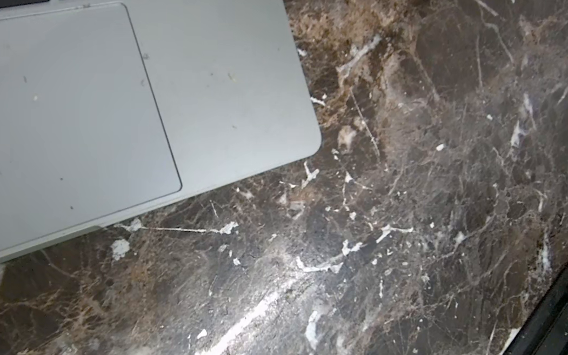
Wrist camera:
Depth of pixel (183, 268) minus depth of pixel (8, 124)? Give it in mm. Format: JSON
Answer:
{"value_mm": 37}
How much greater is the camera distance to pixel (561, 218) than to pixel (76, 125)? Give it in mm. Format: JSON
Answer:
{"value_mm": 190}
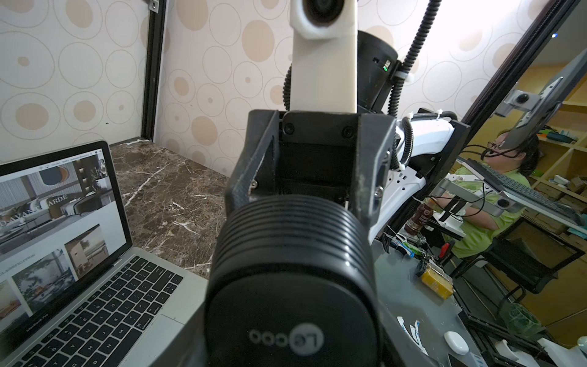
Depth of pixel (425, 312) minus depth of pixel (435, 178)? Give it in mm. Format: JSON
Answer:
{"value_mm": 162}
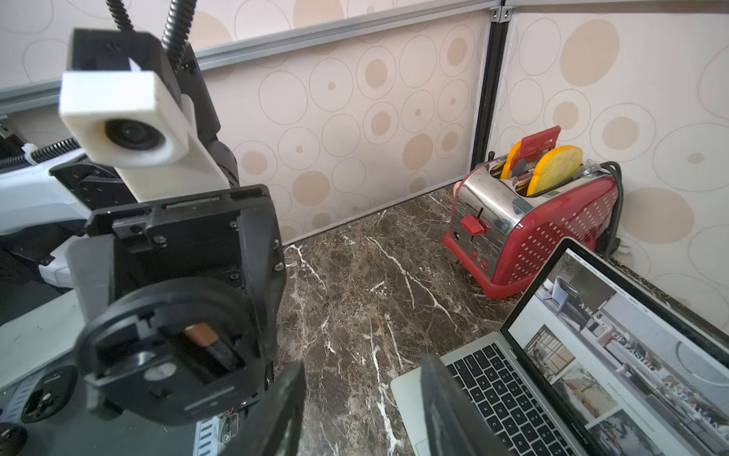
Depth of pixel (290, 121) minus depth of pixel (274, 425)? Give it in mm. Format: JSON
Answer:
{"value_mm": 526}
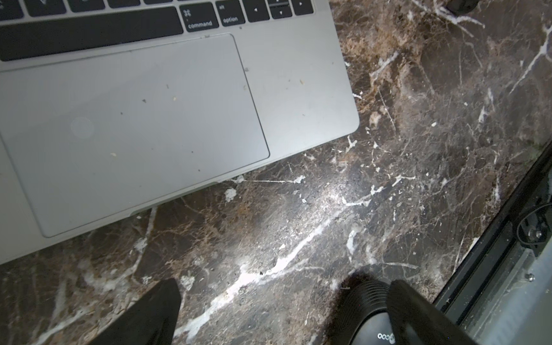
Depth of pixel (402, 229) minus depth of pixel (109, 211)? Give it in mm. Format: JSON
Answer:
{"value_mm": 80}
